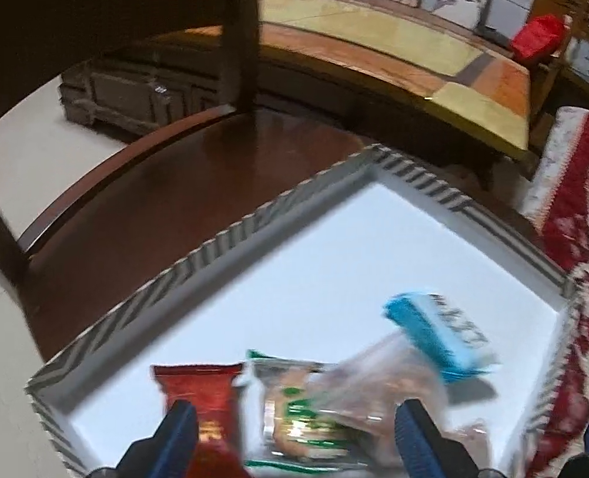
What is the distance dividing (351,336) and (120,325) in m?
0.14

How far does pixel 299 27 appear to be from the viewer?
2.294 feet

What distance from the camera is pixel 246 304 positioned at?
9.01 inches

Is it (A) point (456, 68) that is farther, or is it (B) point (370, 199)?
(A) point (456, 68)

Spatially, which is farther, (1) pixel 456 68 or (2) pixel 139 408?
(1) pixel 456 68

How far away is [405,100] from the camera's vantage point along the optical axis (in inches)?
20.38

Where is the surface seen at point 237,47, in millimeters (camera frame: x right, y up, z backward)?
(-62, 220, -366)

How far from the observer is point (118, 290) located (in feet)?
0.77

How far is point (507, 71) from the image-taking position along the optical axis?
813mm

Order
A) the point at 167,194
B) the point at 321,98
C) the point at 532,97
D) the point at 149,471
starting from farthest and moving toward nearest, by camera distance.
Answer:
the point at 532,97 > the point at 321,98 > the point at 167,194 > the point at 149,471

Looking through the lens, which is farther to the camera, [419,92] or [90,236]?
[419,92]

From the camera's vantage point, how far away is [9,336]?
64.2 cm

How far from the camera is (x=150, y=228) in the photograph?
277 millimetres

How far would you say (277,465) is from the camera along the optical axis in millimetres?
149

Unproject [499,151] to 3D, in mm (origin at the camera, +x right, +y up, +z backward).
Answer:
(307, 147, -478)

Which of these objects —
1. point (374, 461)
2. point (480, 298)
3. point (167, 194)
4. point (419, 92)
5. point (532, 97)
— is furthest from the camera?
point (532, 97)

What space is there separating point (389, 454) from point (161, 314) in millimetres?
155

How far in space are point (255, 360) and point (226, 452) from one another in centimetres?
6.2

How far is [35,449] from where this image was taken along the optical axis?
19.19 inches

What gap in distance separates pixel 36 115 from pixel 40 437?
4.709 ft

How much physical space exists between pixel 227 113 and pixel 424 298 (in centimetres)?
32.0

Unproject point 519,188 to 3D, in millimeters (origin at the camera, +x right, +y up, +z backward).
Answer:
(874, 242, -1219)

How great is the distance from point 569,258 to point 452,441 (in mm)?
377
